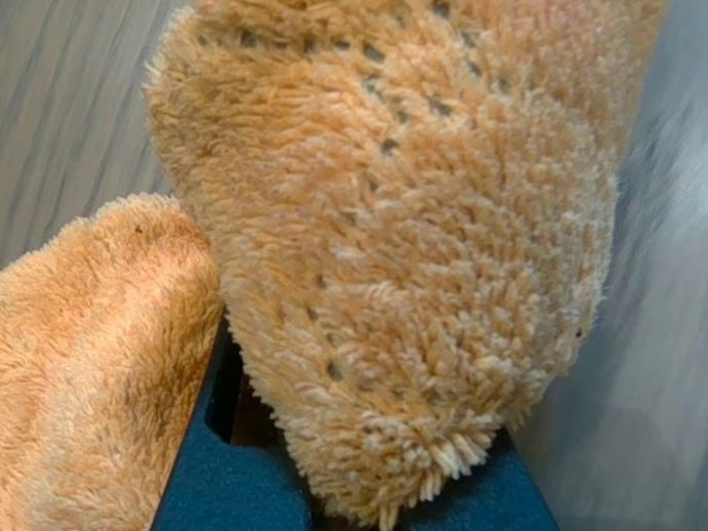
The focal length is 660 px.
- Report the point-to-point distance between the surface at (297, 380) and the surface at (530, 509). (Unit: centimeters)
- 3.1cm.
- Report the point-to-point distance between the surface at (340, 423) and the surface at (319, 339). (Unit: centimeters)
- 1.0cm.
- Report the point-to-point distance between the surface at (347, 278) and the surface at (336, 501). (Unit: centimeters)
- 2.7cm.
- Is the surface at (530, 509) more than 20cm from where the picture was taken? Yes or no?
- No.
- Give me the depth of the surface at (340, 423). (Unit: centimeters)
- 7.5cm.
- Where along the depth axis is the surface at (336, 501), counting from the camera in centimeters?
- 7.8cm.
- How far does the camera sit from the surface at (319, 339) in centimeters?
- 7.5cm.
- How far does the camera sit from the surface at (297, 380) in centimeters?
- 7.6cm.
